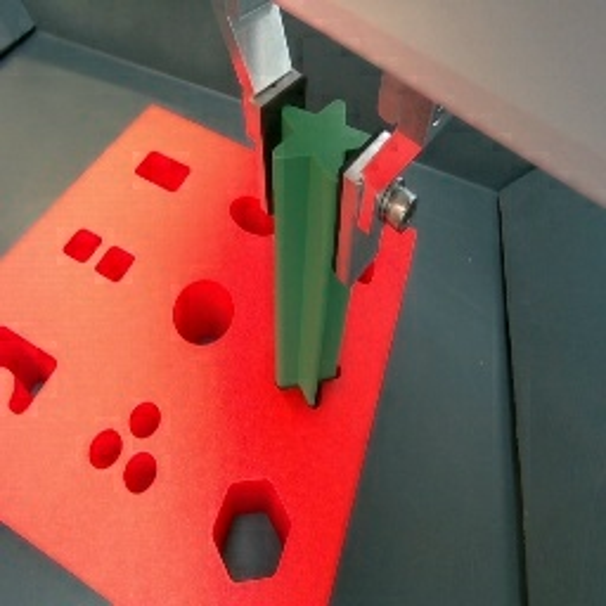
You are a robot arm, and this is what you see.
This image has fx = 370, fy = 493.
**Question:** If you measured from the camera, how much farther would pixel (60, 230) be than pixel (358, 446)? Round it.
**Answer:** 0.04 meters

